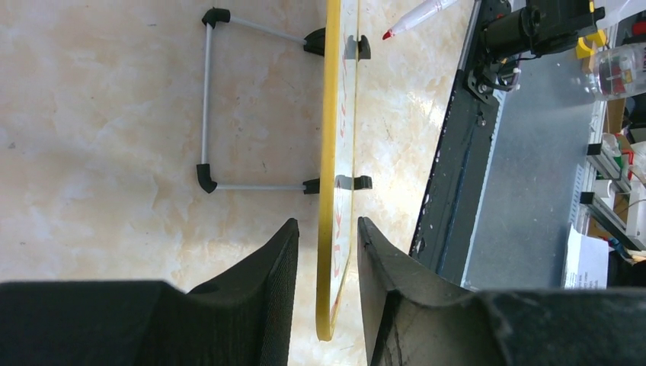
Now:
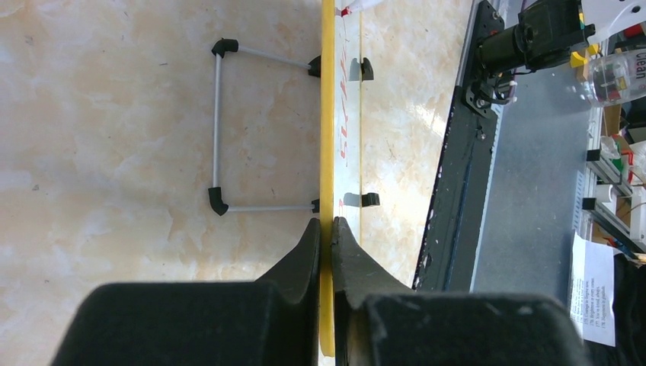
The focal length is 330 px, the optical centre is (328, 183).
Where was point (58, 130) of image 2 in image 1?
[36, 86]
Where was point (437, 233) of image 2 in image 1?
[432, 218]
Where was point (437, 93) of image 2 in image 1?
[438, 75]
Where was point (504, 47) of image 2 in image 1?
[510, 30]
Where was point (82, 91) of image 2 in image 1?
[64, 47]
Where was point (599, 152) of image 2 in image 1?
[600, 146]
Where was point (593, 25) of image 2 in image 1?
[603, 8]
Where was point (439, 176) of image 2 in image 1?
[437, 160]
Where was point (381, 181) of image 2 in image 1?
[376, 161]
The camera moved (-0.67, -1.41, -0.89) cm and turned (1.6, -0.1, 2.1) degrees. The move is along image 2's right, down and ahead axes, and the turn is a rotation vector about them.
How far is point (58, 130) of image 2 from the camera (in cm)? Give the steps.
Match in image 1: (36, 86)
Lens distortion: small
Corrected for the turn = (36, 86) rotated by (-1.6, 0.1, -2.1) degrees = (36, 107)
Parallax in y = 107 − 130 = -23 px
Pixels from centre = 107 − 183 = -76 px
Depth = (focal length × move down − pixels from centre × move ahead) / parallax = (330 × (-1.41) − (-76) × (-0.89)) / (-23) = (-465.3 − 67.64) / (-23) = -532.94 / (-23) = 23.2 cm
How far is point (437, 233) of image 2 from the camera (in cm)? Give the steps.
Match in image 1: (432, 218)
Lens distortion: small
Corrected for the turn = (432, 218) rotated by (-1.6, 0.1, -2.1) degrees = (434, 224)
Parallax in y = 224 − 233 = -9 px, too small to triangulate
Estimated depth ≈ 46.6 cm
